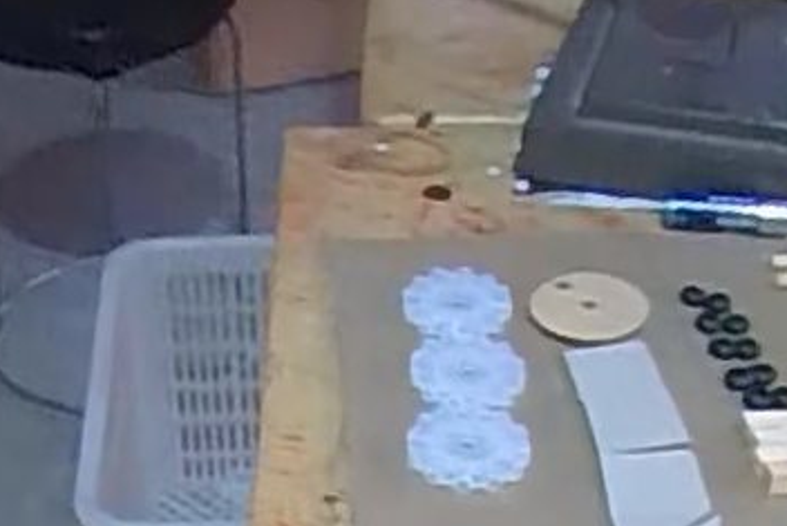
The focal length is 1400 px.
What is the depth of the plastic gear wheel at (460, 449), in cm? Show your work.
Endpoints: (405, 449), (531, 449)
Actual size ≈ 4.2 cm
Size in pixels = 531 − 405 = 126 px
Distance from the camera = focal length × actual size ÷ size in pixels = 1400 × 4.2 ÷ 126 = 46.7 cm
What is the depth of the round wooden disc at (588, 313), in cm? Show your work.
Endpoints: (528, 308), (649, 308)
Actual size ≈ 4.5 cm
Size in pixels = 649 − 528 = 121 px
Distance from the camera = focal length × actual size ÷ size in pixels = 1400 × 4.5 ÷ 121 = 52.1 cm
